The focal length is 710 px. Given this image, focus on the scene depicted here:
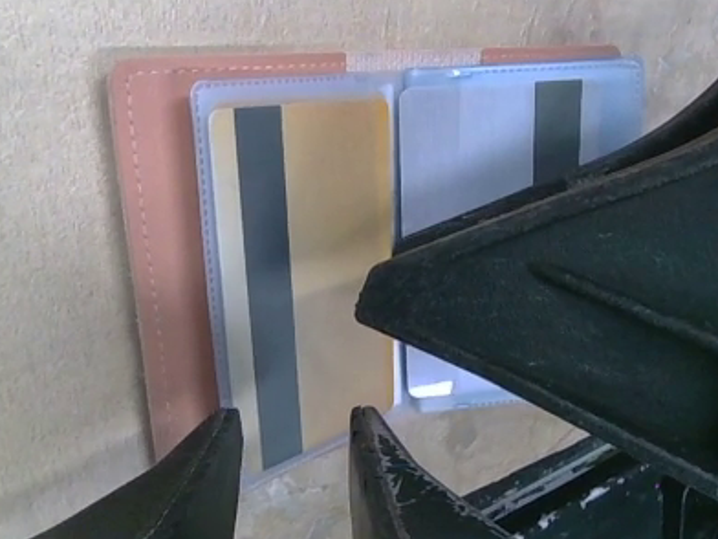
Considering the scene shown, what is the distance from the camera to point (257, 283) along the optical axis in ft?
0.540

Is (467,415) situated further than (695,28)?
No

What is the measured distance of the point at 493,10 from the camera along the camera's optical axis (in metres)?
0.203

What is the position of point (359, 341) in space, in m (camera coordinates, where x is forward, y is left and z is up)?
(0.188, 0.000, -0.019)

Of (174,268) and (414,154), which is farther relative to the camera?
(414,154)

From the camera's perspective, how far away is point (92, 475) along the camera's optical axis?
158 millimetres

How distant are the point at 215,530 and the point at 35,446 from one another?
0.226 ft

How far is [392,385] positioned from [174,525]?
125mm

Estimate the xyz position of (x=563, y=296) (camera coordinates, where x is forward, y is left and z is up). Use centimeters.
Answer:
(13.6, -3.9, -0.5)

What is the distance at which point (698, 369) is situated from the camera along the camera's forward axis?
132 millimetres

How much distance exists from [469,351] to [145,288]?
7.2cm

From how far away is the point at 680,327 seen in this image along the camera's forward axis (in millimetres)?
129

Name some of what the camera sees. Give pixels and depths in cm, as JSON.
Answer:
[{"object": "opened card holder", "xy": [171, 279], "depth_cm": 16.0}, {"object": "credit cards", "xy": [326, 279], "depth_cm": 17.6}]

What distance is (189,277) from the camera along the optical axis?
0.162 metres

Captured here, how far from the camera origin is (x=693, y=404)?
133 mm

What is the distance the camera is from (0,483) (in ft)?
0.481

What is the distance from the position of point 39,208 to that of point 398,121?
87 mm

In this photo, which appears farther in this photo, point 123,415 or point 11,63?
point 123,415
